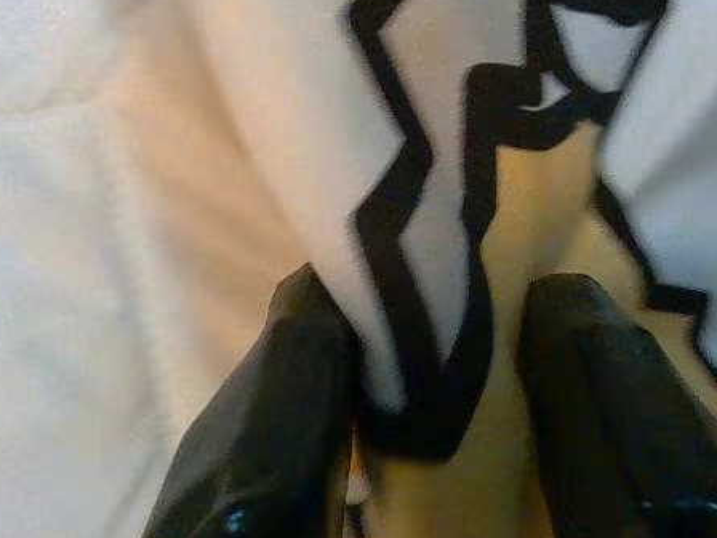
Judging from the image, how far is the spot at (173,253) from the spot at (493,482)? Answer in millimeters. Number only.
59
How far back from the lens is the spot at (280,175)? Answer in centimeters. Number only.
7.9
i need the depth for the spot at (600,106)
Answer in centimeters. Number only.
10.4
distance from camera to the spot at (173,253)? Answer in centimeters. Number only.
10.6
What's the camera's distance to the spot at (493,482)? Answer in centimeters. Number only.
8.3
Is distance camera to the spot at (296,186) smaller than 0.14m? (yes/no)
yes
